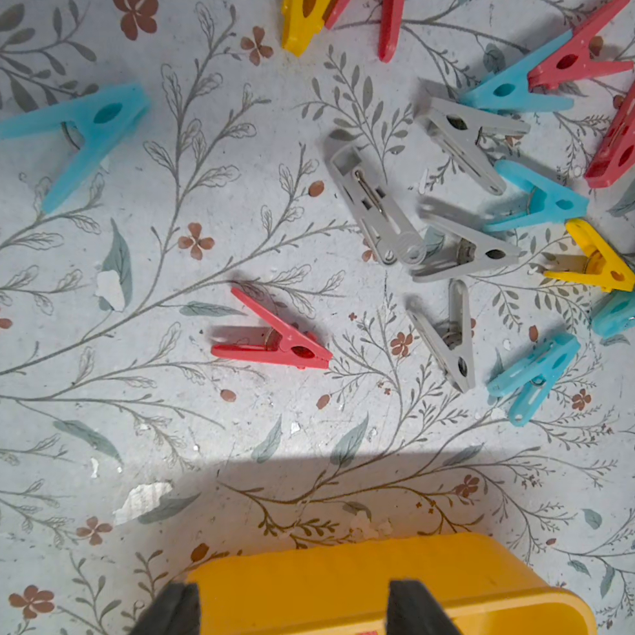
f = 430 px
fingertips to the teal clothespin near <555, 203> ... 8.9 in
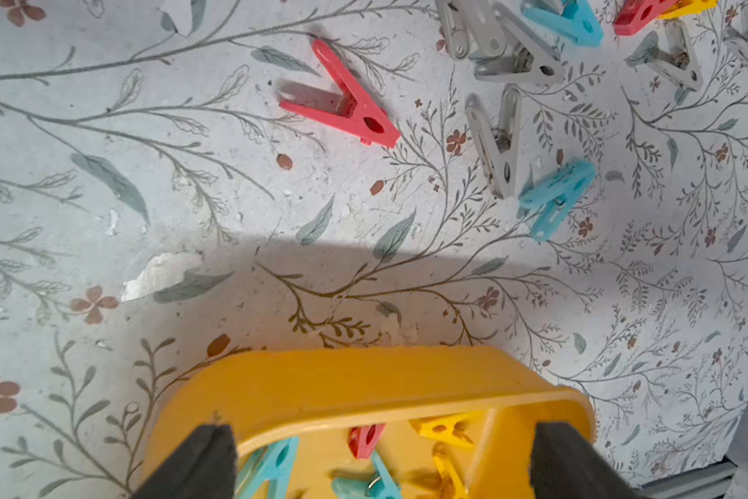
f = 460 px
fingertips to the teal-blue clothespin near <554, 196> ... 8.5 in
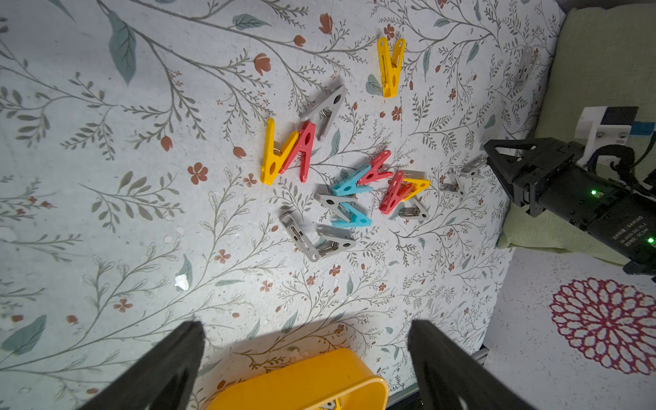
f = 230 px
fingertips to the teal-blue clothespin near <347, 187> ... 7.5 in
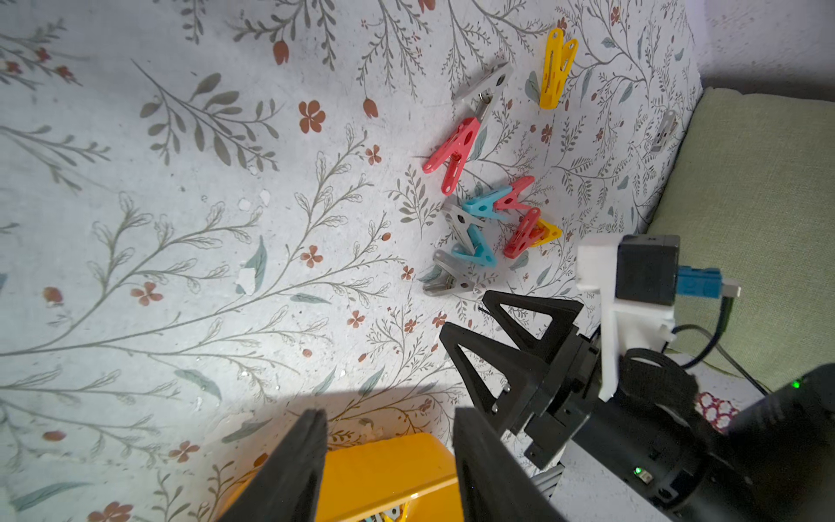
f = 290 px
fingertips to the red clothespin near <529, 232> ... 10.2 in
